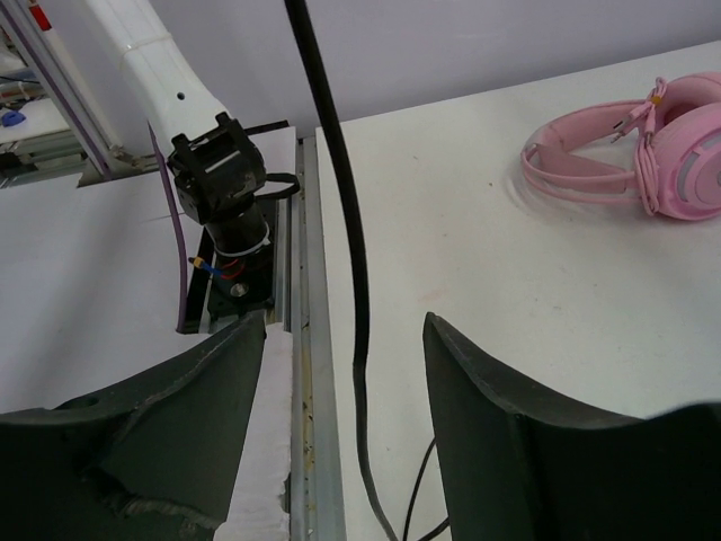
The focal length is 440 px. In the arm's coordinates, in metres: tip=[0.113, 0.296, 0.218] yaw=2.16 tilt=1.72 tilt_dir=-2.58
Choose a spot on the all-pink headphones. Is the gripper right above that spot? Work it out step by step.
All-pink headphones: at (642, 158)
Spot straight below the gripper: (399, 532)
Gap right in the picture ≈ 0.247 m
Gap up in the picture ≈ 0.271 m
Picture right, in the arm's axes = (cos(yaw), sin(yaw)) = (cos(2.16), sin(2.16)) = (-0.556, 0.831)
Picture up, in the arm's axes = (-sin(yaw), cos(yaw)) = (-0.831, -0.556)
Move = gap right × picture right + gap up × picture up = 0.247 × (-0.556, 0.831) + 0.271 × (-0.831, -0.556) = (-0.363, 0.055) m
Target = tip + move = (0.113, 0.296) + (-0.363, 0.055) = (-0.250, 0.351) m
Length of the move = √((-0.363)² + 0.055²) = 0.367 m
Lined up (within 0.02 m)? 0.367 ≥ 0.02, so no
